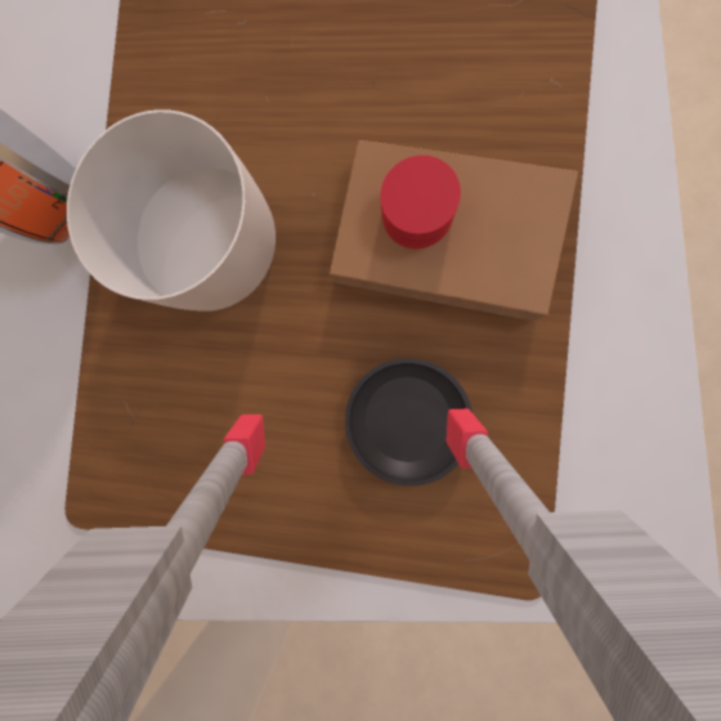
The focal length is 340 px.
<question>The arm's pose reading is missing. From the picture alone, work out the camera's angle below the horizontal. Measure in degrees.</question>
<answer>84°</answer>
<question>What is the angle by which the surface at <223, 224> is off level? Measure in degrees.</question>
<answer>0°</answer>
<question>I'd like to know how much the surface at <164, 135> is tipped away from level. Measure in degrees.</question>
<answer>89°</answer>
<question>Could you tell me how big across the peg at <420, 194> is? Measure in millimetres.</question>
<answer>33 mm</answer>
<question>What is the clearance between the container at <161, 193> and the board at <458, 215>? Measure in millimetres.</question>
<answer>36 mm</answer>
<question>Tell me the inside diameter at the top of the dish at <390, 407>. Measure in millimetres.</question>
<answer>58 mm</answer>
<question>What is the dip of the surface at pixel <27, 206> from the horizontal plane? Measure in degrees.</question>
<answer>85°</answer>
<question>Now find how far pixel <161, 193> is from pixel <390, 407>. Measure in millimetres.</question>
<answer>174 mm</answer>
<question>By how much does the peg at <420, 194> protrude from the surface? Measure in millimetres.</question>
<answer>18 mm</answer>
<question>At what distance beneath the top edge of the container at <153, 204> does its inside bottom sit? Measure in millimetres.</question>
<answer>39 mm</answer>
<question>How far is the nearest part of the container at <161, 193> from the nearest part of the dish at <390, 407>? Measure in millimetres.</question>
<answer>76 mm</answer>
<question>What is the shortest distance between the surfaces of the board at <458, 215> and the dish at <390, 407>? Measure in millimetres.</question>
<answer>31 mm</answer>
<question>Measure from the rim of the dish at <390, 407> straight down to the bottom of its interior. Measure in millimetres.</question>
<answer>8 mm</answer>
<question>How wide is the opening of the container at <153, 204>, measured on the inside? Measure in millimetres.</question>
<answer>82 mm</answer>
